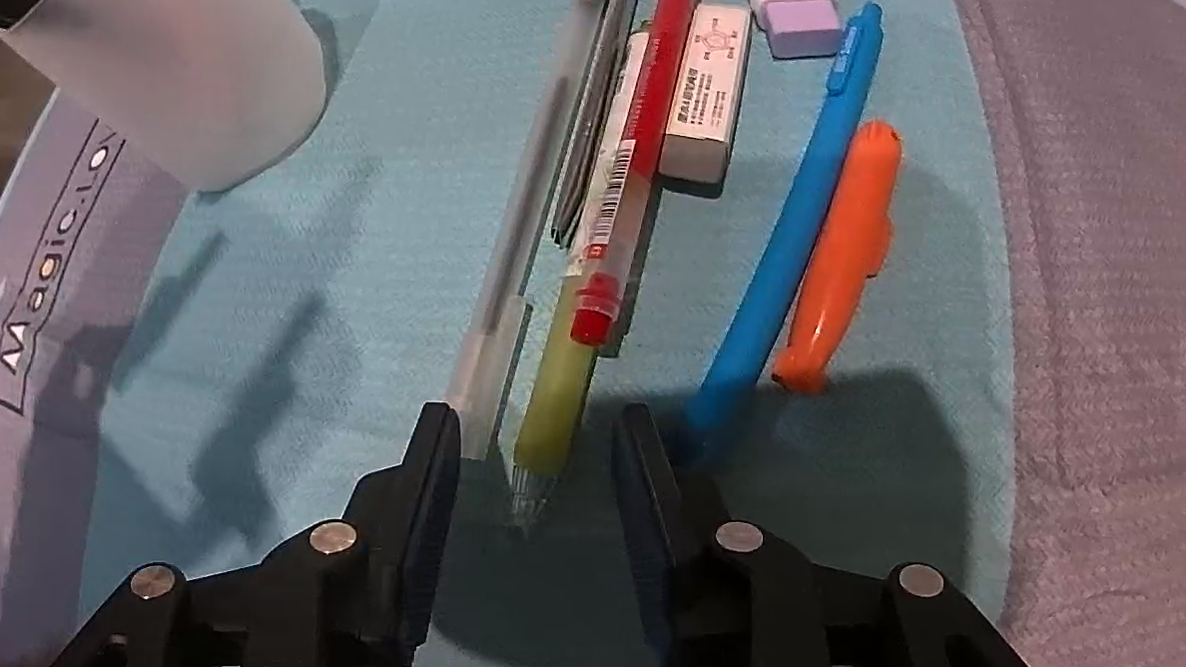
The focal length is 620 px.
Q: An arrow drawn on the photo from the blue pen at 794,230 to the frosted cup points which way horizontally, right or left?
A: left
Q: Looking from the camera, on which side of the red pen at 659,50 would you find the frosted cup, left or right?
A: left
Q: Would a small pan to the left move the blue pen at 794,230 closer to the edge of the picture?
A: yes
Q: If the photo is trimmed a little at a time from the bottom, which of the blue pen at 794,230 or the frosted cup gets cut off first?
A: the blue pen
